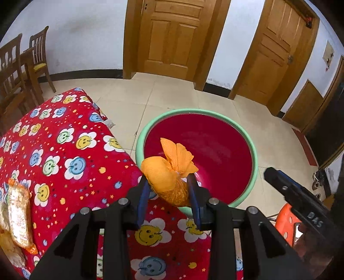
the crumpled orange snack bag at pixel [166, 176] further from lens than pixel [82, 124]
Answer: No.
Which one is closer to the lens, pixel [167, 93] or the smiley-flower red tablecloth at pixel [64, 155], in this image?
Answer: The smiley-flower red tablecloth at pixel [64, 155].
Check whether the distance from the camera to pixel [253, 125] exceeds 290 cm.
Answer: No.
